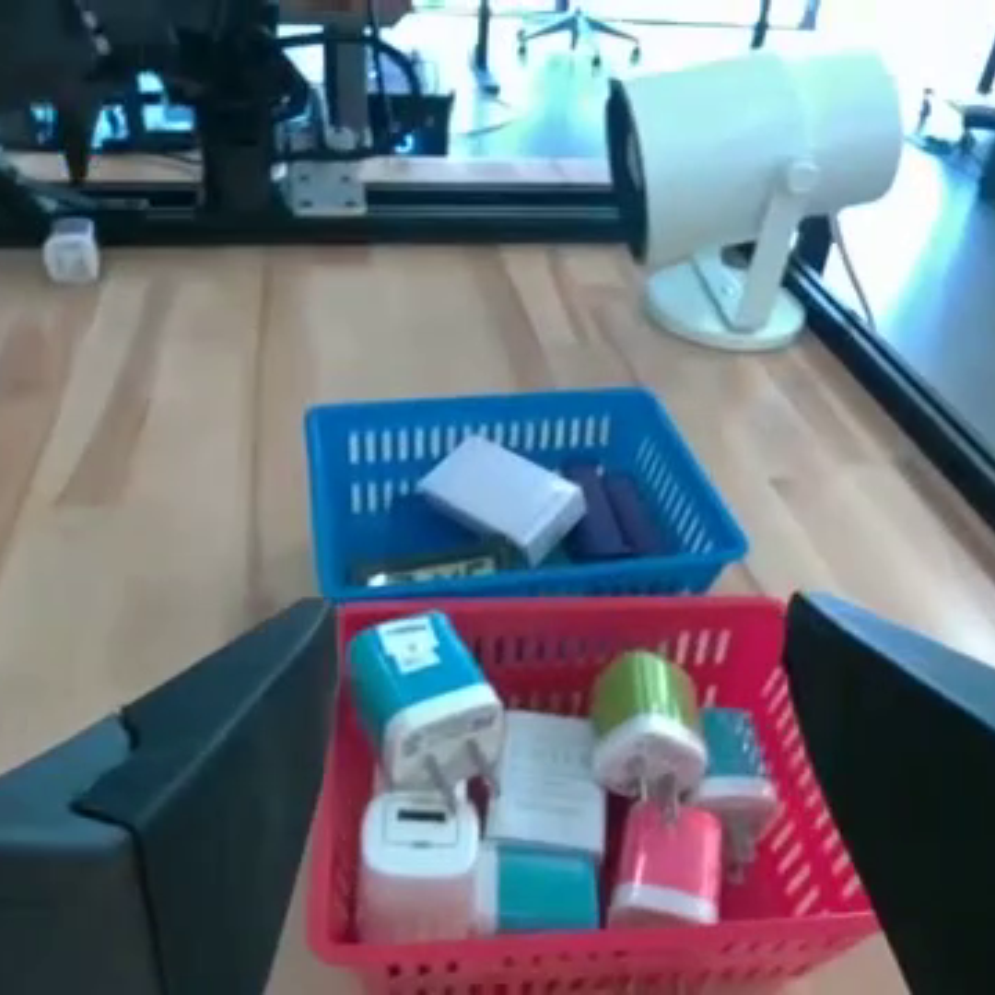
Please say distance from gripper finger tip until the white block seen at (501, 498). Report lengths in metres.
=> From the end effector fingertips to the white block seen at (501, 498) it is 0.25 m.
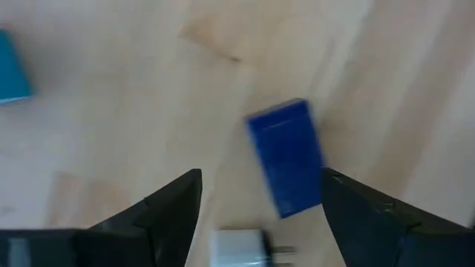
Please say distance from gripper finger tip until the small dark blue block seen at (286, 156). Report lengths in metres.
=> From the end effector fingertips to the small dark blue block seen at (286, 156) it is 0.03 m.
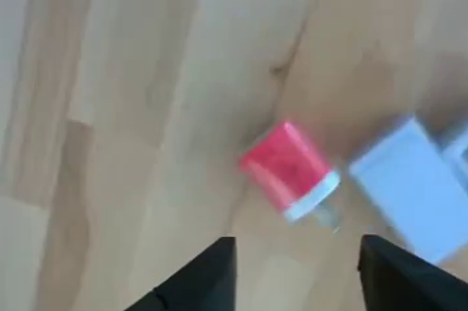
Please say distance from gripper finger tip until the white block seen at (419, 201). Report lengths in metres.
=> From the end effector fingertips to the white block seen at (419, 201) it is 0.10 m.
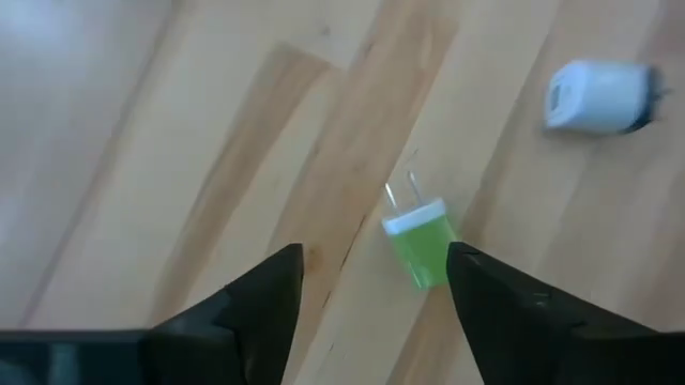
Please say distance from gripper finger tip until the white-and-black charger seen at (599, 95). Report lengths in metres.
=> From the end effector fingertips to the white-and-black charger seen at (599, 95) it is 0.13 m.
